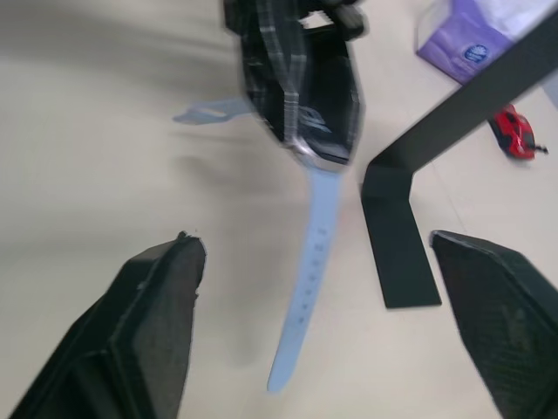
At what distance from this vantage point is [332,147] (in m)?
0.118

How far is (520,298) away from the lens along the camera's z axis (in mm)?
64

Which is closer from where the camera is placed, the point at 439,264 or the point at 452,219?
the point at 439,264

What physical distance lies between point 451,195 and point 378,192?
3.88 inches

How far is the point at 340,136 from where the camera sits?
0.122 metres

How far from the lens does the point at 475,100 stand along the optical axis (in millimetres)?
211

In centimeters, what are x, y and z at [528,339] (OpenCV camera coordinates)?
(4.6, 2.5, 6.3)

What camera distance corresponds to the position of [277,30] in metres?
0.108

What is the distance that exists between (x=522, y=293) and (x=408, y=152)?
21.4 centimetres

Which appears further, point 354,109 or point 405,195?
point 405,195

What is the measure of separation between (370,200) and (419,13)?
1.300ft

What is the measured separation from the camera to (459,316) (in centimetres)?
8.8

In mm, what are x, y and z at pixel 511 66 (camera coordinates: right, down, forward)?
(127, -76, 186)

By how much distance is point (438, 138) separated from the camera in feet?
0.807

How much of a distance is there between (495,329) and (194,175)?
18.8 cm

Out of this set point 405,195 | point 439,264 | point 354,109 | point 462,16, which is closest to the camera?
point 439,264

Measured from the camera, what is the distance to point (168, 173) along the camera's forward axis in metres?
0.217

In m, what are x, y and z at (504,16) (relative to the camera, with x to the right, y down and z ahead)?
(0.291, -0.243, 0.440)

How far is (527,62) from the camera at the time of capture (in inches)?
7.21

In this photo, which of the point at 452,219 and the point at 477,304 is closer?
the point at 477,304

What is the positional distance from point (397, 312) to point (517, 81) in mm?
162

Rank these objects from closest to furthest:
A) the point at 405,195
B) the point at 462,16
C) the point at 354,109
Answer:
1. the point at 354,109
2. the point at 405,195
3. the point at 462,16
